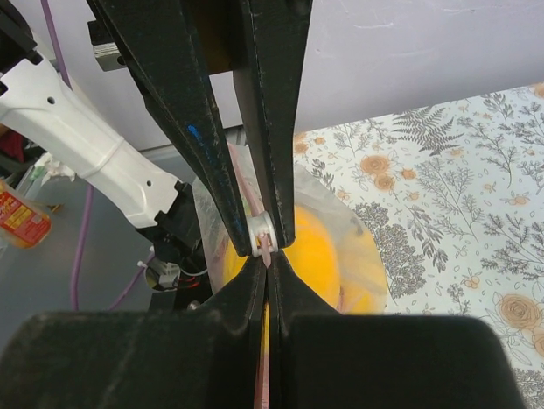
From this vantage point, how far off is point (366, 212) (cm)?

50.4 cm.

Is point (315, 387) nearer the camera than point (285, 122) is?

Yes.

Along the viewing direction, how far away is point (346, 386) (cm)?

2.9 cm.

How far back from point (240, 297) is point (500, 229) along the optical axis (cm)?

34.3 cm.

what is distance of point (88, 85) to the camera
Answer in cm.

64.2 cm.

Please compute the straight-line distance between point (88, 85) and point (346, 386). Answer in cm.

74.5 cm.

